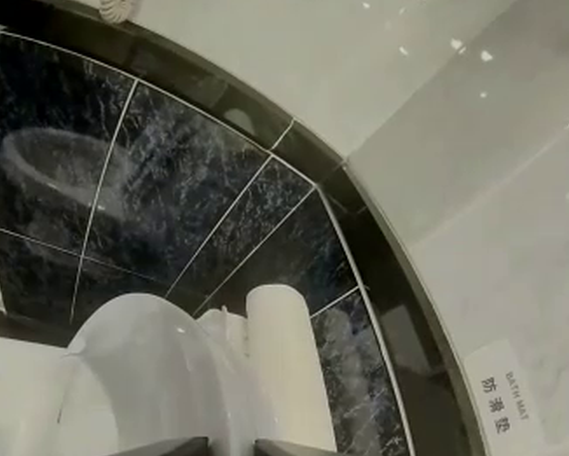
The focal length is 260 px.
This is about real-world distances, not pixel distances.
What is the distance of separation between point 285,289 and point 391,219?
16.3 centimetres

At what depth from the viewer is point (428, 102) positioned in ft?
1.237

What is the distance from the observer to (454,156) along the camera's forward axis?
12.18 inches

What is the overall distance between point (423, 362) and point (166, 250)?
500mm

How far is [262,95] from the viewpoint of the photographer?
0.381 m

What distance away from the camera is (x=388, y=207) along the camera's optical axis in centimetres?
35.7

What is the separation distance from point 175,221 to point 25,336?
2.252 feet

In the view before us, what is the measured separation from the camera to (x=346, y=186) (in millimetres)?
440

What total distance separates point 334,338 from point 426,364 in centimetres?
12.3

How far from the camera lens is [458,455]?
0.156 m

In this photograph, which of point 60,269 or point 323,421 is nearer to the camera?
point 323,421

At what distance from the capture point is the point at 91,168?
381mm

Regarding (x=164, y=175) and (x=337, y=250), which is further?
(x=164, y=175)

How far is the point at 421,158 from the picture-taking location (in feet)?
1.139

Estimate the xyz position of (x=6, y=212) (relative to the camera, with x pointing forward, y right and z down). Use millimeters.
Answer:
(366, -538, -75)

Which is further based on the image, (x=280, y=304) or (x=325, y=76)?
(x=325, y=76)

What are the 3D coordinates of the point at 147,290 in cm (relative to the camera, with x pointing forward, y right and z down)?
(60.0, -34.7, 14.8)

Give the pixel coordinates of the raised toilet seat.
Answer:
[140, 367]
